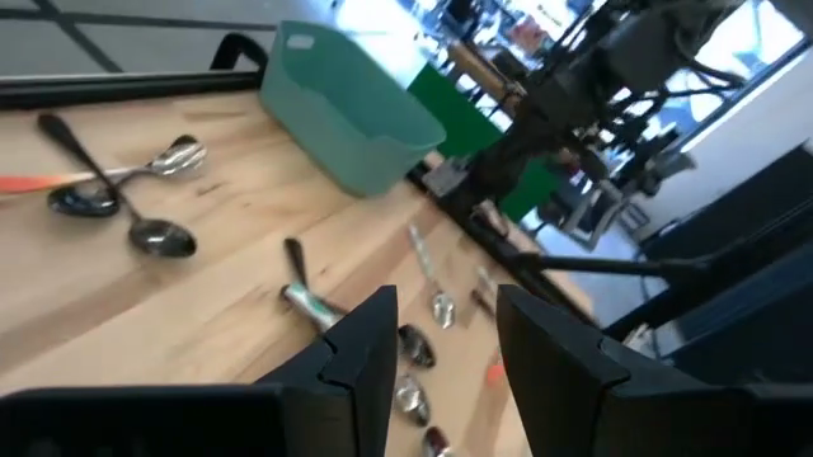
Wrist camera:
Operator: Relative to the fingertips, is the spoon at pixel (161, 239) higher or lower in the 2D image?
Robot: In the 2D image, the spoon at pixel (161, 239) appears higher than the fingertips.
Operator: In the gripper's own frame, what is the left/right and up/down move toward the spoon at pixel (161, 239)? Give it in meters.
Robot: Go 0.230 m to the left and 0.073 m down.
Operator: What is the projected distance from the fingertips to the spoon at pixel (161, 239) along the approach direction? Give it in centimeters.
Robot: Approx. 23.9 cm.
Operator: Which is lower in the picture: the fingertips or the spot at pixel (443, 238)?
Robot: In the picture, the fingertips appear lower than the spot at pixel (443, 238).
